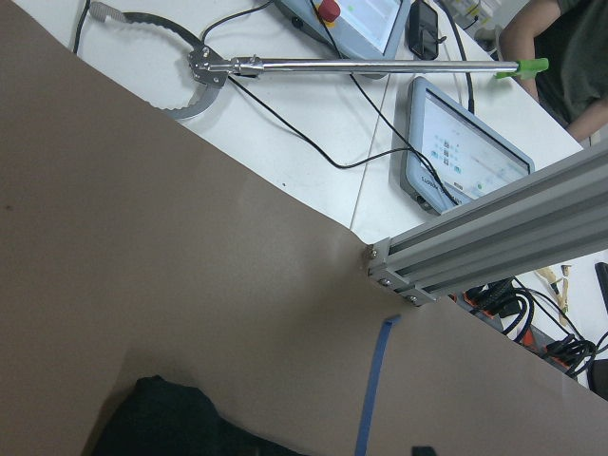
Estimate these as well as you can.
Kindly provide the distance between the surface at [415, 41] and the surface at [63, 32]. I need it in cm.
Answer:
Around 56.1 cm
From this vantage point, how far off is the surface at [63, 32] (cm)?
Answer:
Around 41.7 cm
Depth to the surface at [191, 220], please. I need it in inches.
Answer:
Around 12.2 in
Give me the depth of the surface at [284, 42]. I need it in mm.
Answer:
Around 592 mm
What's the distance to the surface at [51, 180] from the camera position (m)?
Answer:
Around 0.268 m
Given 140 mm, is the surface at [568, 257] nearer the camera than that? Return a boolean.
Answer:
False
